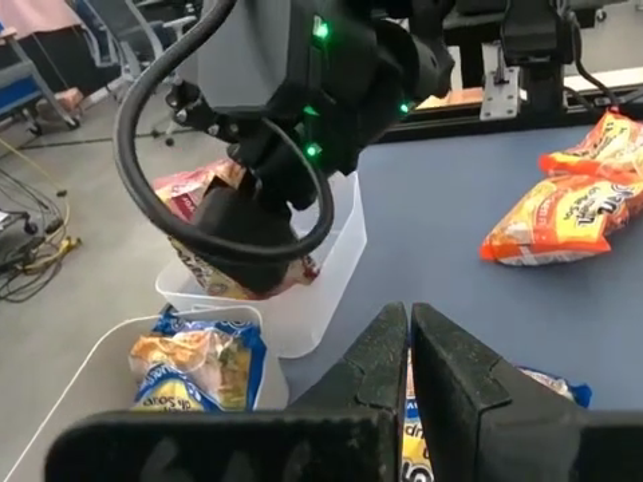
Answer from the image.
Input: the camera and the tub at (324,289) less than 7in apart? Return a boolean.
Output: false
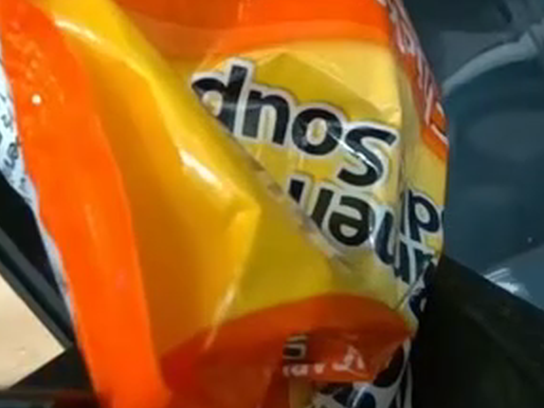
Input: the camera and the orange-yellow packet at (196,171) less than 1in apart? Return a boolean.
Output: false
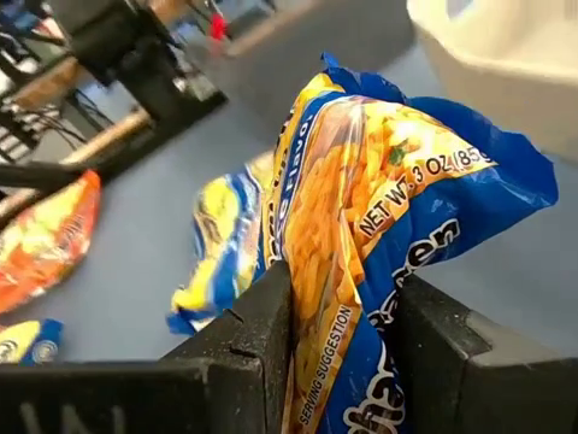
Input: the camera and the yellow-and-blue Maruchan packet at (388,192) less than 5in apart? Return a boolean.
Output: true
